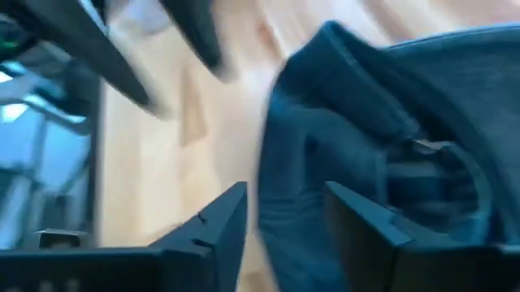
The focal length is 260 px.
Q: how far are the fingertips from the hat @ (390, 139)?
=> Approximately 8.6 cm
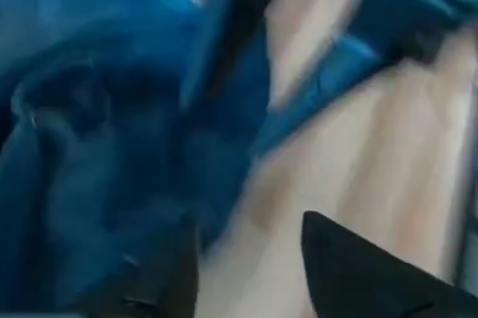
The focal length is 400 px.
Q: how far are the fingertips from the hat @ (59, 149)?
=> Approximately 13.9 cm
